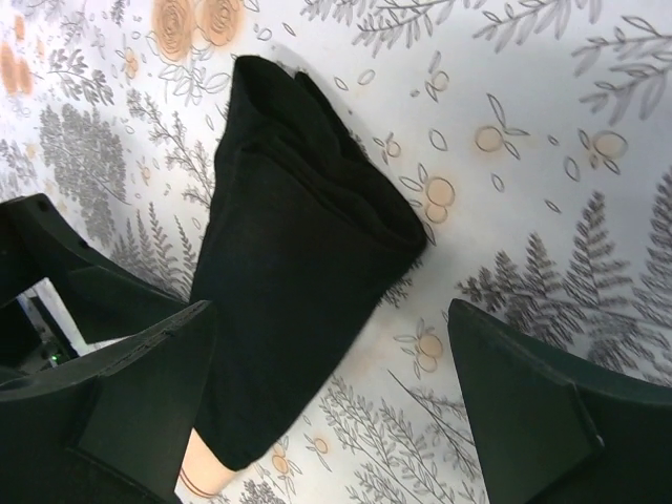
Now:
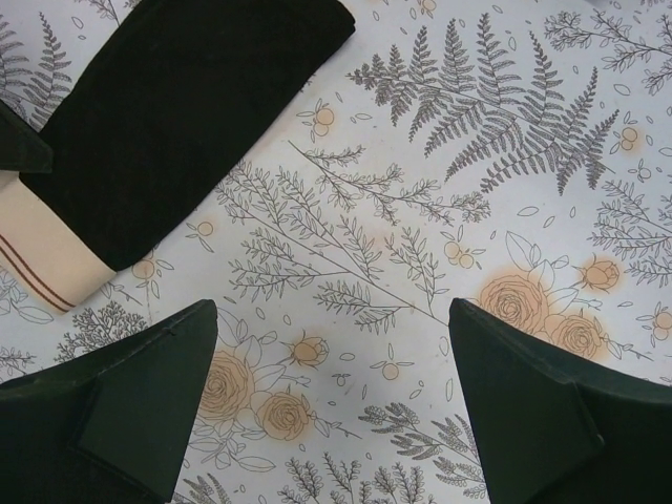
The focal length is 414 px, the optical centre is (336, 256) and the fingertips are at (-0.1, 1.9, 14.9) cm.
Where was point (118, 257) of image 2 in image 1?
[242, 456]
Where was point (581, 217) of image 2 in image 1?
out of view
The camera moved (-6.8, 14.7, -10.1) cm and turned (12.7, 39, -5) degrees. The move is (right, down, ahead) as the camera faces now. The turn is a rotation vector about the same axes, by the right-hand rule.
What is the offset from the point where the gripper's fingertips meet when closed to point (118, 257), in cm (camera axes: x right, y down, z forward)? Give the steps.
Same point in image 1: (242, 456)
Lens distortion: small
Corrected for the turn = (242, 456) rotated by (-12.7, -39, 5) degrees = (-332, 757)
Parallax in y = 757 - 257 = 500 px
Pixels from centre = 757 - 256 = 501 px
Depth = (focal length · move down - pixels from centre · move ahead) / parallax = (414 · 14.7 - 501 · (-10.1)) / 500 = (6085.8 - (-5060.1)) / 500 = 11145.9 / 500 = 22.3 cm
Right of the camera = (x - centre x) · depth / focal length = (118 - 336) · 22.3 / 414 = -11.7 cm
Down from the camera = (y - centre y) · depth / focal length = (257 - 256) · 22.3 / 414 = 0.1 cm
From the fingertips = (right, down, depth) - fingertips = (-11.7, 0.1, 22.3) - (-0.1, 1.9, 14.9) = (-11.6, -1.8, 7.4) cm
Between the fingers? no
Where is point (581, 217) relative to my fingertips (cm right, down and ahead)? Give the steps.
Same point in image 1: out of view, so can't triangulate
Depth ≈ 23.6 cm
Right of the camera = (x - centre x) · depth / focal length = (581 - 336) · 23.6 / 414 = 14.0 cm
Down from the camera = (y - centre y) · depth / focal length = (217 - 256) · 23.6 / 414 = -2.2 cm
From the fingertips = (right, down, depth) - fingertips = (14.0, -2.2, 23.6) - (-0.1, 1.9, 14.9) = (14.1, -4.1, 8.7) cm
Between the fingers? no
